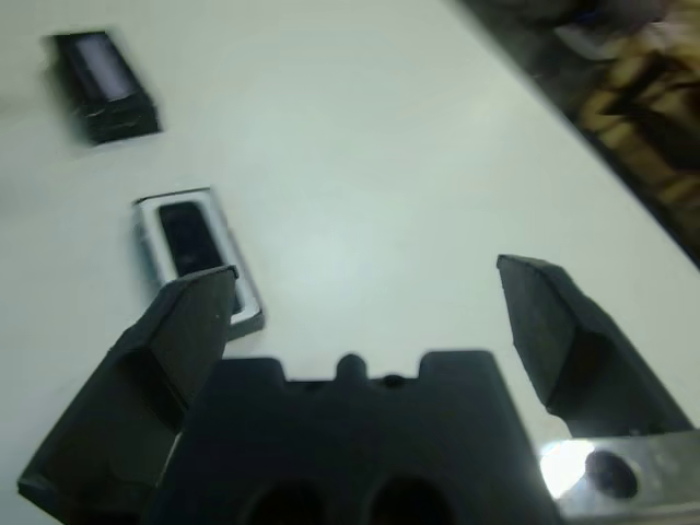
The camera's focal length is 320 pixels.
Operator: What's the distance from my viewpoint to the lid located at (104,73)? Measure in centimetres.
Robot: 25.9cm
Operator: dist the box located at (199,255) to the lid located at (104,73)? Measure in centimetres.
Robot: 19.7cm
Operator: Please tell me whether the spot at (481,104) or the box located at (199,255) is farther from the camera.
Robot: the spot at (481,104)
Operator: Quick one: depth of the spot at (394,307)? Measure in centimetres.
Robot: 25.4cm
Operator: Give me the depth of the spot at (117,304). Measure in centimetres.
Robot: 19.5cm
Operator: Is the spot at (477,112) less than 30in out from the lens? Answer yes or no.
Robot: yes
